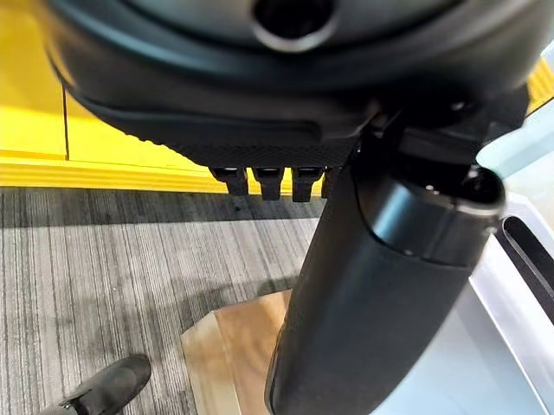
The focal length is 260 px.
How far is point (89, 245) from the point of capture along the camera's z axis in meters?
0.522

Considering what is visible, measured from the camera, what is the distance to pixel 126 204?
600 millimetres

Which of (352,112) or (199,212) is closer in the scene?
(352,112)

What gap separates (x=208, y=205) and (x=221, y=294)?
0.243 metres

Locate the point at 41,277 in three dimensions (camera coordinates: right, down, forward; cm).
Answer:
(-43.9, 10.6, 46.0)

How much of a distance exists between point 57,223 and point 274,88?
0.651 meters

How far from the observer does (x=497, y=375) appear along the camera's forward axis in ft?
0.525

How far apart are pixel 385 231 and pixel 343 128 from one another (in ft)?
0.097

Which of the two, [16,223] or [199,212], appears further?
[199,212]

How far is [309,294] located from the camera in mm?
93

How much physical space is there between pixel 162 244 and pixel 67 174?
26.6cm

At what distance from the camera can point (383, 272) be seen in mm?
75

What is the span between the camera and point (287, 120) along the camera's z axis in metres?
0.061

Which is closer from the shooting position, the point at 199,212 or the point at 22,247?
the point at 22,247

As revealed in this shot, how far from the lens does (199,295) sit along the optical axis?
0.571 meters

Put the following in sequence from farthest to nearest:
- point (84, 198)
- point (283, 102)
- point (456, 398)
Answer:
point (84, 198), point (456, 398), point (283, 102)

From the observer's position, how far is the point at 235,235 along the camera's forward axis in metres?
0.694

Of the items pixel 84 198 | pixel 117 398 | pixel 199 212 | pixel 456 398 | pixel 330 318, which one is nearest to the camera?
pixel 330 318

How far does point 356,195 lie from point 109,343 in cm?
55.3

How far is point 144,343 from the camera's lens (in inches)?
18.85

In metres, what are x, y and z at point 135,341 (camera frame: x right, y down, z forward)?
(-0.279, 0.225, 0.473)

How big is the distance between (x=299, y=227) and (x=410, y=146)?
759 mm

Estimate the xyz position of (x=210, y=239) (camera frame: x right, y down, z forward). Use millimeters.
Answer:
(-196, 54, 654)
